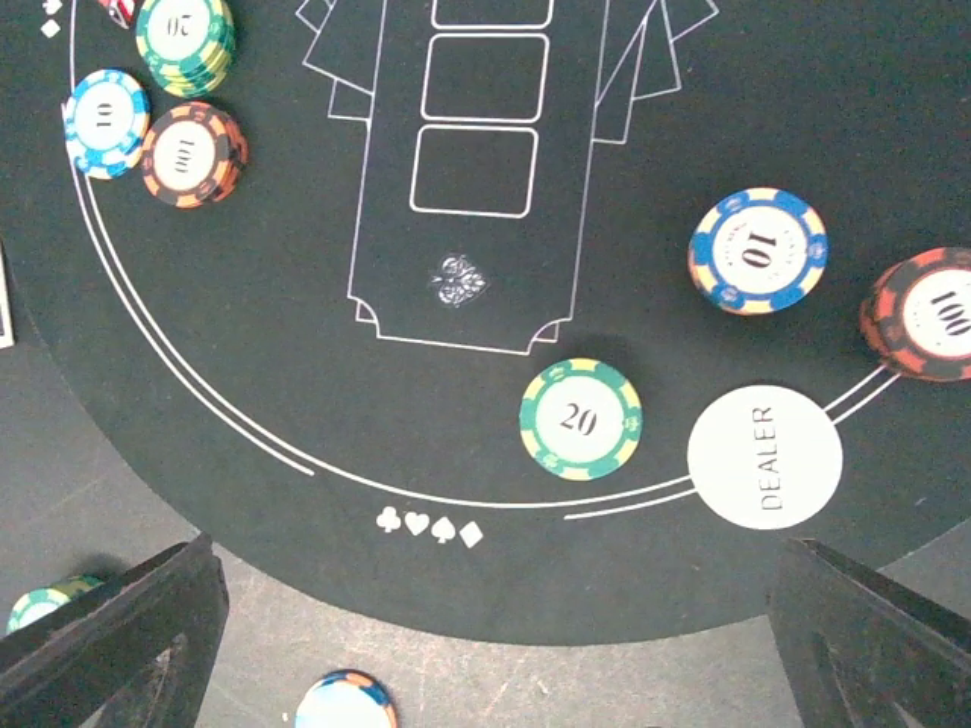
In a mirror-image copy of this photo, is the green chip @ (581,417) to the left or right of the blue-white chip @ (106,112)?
Left.
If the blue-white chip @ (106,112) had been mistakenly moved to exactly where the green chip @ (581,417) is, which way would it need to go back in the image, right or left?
Left.
